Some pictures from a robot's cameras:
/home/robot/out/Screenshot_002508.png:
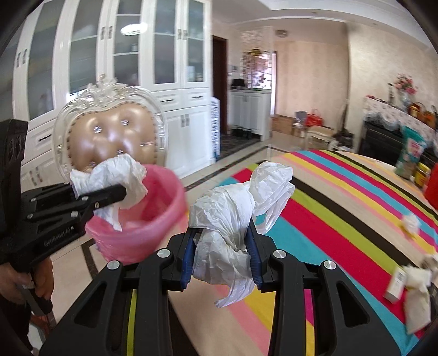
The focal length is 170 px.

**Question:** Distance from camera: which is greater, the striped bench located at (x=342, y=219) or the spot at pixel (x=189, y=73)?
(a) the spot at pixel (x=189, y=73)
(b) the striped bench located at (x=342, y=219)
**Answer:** (a)

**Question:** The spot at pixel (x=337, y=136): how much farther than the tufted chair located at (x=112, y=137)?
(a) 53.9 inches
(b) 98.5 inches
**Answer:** (a)

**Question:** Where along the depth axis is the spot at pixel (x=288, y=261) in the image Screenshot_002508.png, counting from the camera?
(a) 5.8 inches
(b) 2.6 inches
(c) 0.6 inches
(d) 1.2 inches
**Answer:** (b)

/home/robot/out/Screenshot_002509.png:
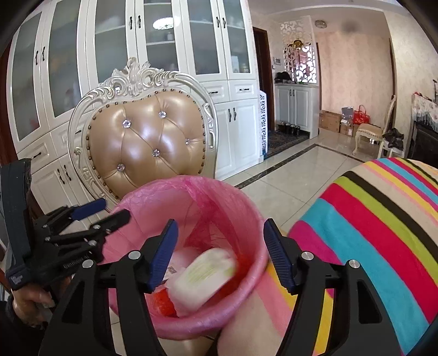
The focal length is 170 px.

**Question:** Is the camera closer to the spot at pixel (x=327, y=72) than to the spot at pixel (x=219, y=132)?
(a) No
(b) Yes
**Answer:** (a)

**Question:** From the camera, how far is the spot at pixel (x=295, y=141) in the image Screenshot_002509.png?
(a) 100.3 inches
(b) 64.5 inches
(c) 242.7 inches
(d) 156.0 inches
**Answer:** (a)

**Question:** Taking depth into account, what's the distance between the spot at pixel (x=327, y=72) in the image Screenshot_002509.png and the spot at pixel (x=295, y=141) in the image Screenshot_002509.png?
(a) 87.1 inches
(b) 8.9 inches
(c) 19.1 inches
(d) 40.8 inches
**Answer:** (a)

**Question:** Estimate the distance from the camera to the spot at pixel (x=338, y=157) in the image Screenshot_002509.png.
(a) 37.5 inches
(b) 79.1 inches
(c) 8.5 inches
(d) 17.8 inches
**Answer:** (b)

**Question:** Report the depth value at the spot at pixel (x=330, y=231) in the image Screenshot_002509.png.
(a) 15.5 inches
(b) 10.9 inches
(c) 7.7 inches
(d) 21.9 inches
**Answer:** (c)

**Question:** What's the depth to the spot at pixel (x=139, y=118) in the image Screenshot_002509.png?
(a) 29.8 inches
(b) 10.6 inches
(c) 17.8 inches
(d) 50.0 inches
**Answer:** (c)

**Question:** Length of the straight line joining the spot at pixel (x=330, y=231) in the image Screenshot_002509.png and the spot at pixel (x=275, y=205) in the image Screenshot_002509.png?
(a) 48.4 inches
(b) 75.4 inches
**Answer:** (a)

